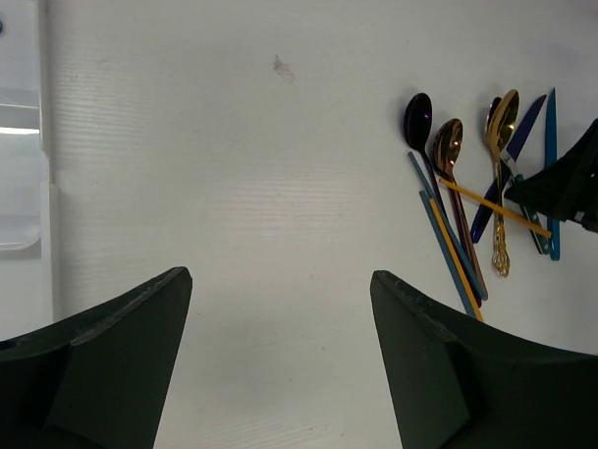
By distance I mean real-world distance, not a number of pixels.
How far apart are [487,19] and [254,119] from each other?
299 millimetres

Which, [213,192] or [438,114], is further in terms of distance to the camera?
[438,114]

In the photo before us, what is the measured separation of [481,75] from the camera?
417 millimetres

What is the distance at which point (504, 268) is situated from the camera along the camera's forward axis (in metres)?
0.440

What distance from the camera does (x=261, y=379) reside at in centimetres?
31.5

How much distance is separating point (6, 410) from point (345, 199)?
12.07 inches

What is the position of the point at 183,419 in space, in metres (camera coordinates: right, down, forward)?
(-0.089, 0.149, 0.288)

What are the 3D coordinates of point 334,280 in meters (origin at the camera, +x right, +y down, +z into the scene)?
(0.031, 0.050, 0.343)

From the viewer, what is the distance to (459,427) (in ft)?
0.238

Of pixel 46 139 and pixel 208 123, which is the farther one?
pixel 208 123

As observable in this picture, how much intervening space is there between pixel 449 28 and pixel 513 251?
0.845ft

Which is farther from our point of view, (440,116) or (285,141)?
(440,116)

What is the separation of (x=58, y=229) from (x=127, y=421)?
0.652 ft

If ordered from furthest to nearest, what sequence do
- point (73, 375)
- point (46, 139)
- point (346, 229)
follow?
point (346, 229) > point (46, 139) > point (73, 375)

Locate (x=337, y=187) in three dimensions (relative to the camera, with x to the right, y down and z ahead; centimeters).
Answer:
(3.4, -3.3, 34.2)

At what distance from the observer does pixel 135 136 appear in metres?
0.268

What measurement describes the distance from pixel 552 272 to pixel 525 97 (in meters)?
0.219

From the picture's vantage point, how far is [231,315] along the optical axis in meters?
0.303

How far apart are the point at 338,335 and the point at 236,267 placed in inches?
4.60

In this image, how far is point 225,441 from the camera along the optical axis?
0.994ft

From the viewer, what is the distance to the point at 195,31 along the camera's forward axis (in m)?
0.285

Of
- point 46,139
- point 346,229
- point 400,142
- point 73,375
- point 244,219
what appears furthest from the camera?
point 400,142

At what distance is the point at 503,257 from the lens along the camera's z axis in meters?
0.439
